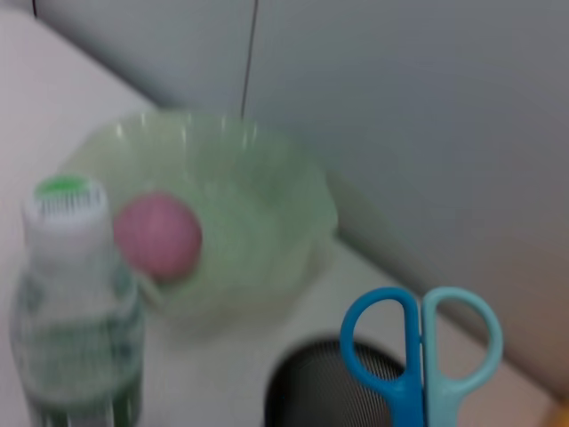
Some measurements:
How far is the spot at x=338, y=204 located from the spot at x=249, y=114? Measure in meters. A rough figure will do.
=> 0.13 m
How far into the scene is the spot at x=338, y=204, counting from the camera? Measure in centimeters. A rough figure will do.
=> 49 cm
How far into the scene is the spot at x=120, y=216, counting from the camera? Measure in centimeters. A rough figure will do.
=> 39 cm
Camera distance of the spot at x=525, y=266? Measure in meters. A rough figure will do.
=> 0.39 m
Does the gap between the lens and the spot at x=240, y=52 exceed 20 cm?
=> yes
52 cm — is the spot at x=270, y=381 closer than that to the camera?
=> yes
